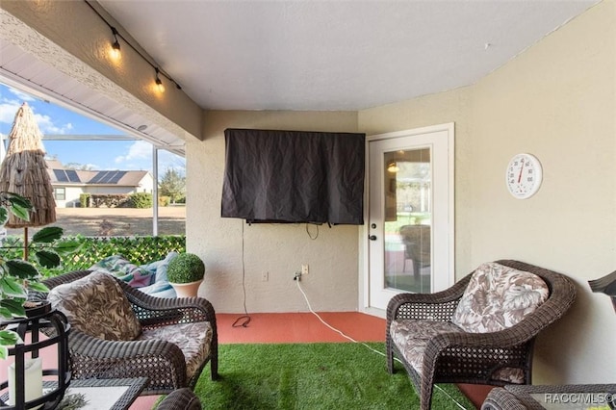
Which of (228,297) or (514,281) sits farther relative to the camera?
(228,297)

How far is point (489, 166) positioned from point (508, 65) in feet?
2.67

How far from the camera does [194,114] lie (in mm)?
3188

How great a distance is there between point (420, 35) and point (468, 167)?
1.43 m

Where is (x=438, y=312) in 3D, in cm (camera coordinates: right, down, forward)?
(101, 83, 221)

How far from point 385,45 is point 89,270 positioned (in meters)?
2.71

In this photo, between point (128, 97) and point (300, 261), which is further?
point (300, 261)

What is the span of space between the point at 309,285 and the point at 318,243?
521 millimetres

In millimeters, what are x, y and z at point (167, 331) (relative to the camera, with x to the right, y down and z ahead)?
(-966, 873, 1960)

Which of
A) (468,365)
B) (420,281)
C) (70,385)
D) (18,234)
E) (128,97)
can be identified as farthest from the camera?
(18,234)

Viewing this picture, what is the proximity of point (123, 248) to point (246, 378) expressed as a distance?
134 inches

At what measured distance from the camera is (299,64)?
231 cm

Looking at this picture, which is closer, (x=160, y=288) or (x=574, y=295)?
(x=574, y=295)

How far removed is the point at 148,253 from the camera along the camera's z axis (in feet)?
14.9

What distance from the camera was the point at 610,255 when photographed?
157 centimetres

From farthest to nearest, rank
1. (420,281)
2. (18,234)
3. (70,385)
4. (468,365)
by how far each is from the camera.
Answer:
(18,234), (420,281), (468,365), (70,385)

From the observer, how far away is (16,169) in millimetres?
2553

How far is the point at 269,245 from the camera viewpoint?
3.48 meters

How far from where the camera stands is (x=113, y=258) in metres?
4.08

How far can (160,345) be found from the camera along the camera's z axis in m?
1.47

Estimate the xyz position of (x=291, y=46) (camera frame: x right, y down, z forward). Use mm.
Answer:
(-122, -1144, 2053)

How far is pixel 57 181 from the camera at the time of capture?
185 inches

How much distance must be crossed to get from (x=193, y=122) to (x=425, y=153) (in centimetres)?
257
